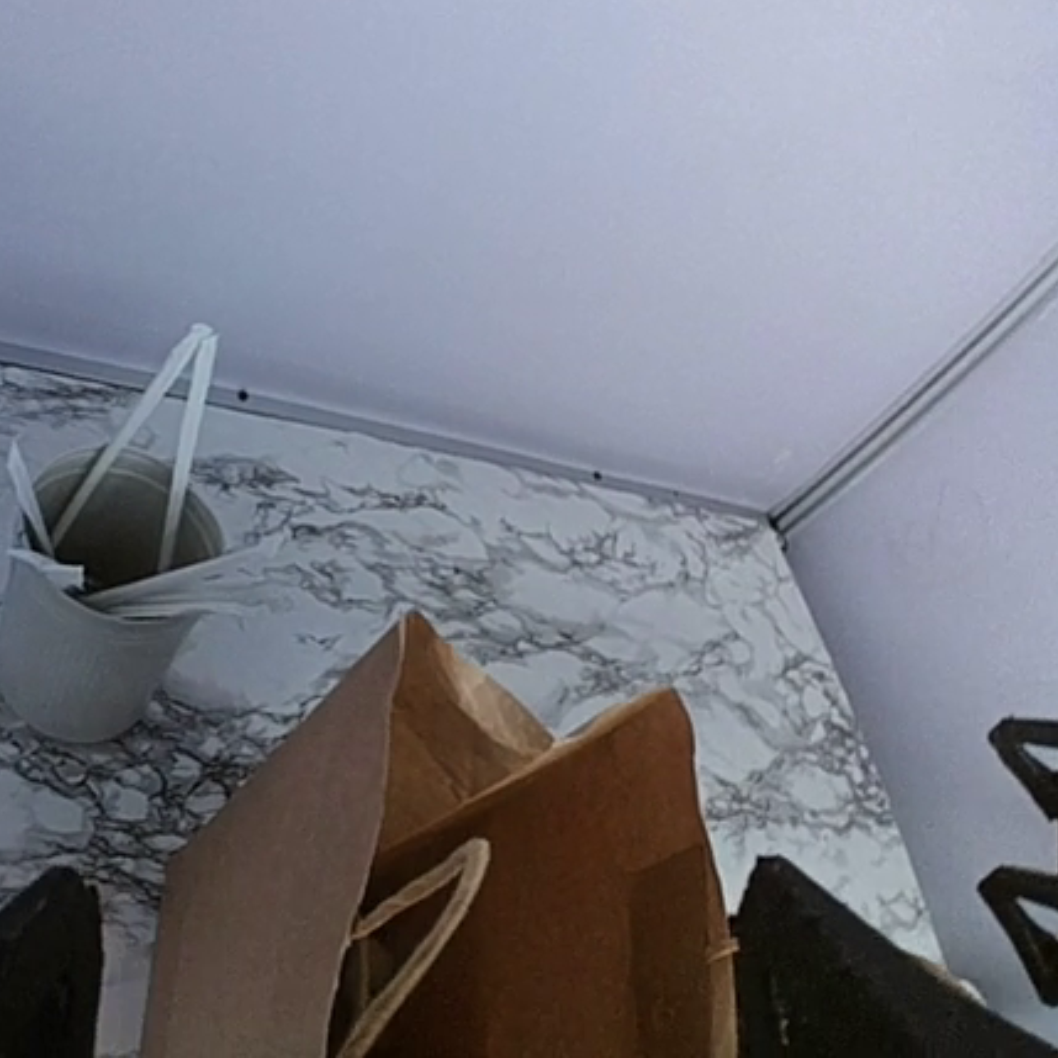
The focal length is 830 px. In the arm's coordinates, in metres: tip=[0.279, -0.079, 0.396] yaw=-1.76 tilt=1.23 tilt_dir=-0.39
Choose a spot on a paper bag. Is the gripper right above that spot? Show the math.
Paper bag: pixel (420, 750)
Spot straight below the gripper: (62, 1032)
Error right in the image ≈ 0.075 m
Error up in the image ≈ 0.094 m
Image right, in the arm's axes = (cos(yaw), sin(yaw)) = (cos(-1.76), sin(-1.76)) = (-0.188, -0.982)
Image up, in the arm's axes = (-sin(yaw), cos(yaw)) = (0.982, -0.188)
Move = error right × image right + error up × image up = 0.075 × (-0.188, -0.982) + 0.094 × (0.982, -0.188) = (0.078, -0.091) m
Target = tip + move = (0.279, -0.079) + (0.078, -0.091) = (0.357, -0.170) m
Distance to move = √(0.078² + (-0.091)²) = 0.120 m
Lined up (within 0.02 m)? 0.120 ≥ 0.02, so no
